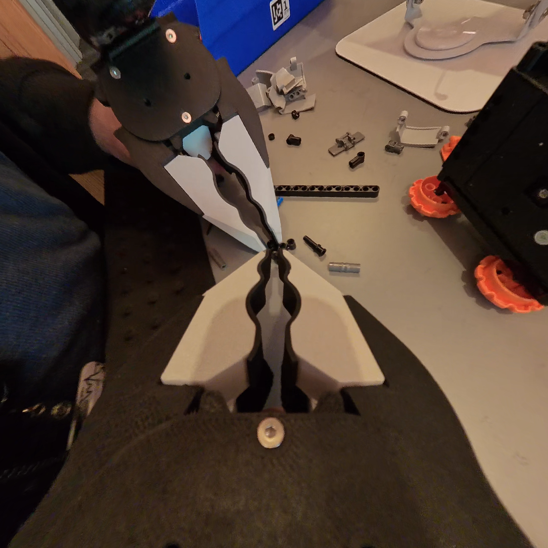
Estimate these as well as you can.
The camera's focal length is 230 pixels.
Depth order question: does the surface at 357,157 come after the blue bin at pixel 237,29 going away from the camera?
no
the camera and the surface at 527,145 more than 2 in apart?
yes
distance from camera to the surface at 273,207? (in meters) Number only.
0.189
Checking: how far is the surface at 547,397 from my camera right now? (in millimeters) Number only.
131
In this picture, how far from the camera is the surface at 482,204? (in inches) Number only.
5.5
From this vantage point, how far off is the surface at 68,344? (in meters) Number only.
0.155
